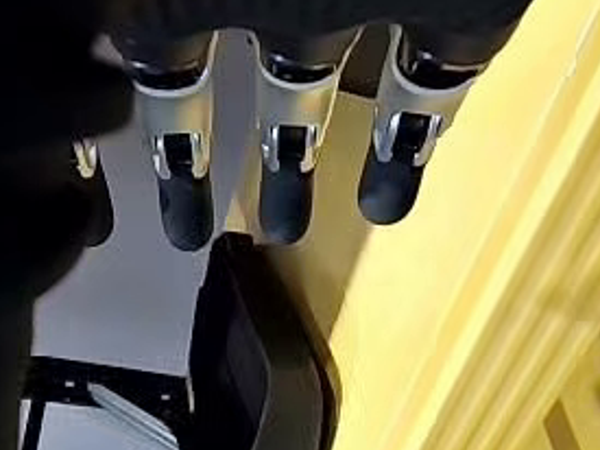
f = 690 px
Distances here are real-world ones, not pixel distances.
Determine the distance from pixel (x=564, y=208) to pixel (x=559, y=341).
I'd say 60 mm.
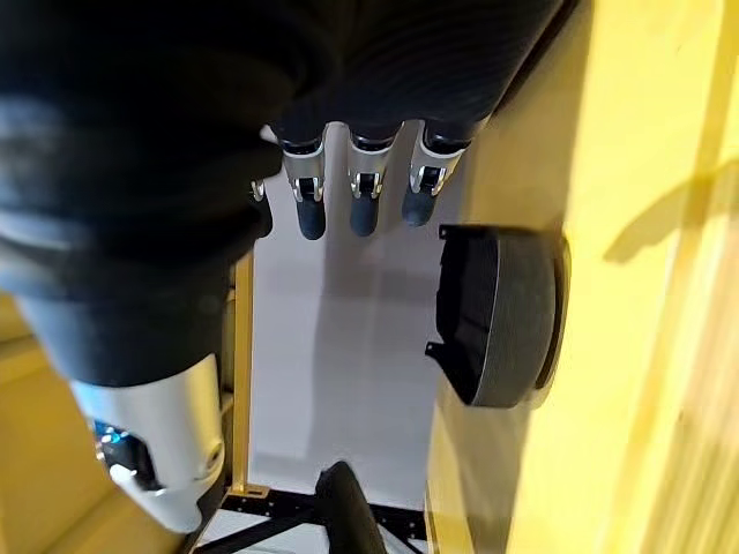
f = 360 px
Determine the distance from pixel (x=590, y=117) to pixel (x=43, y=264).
I'd say 197 mm.
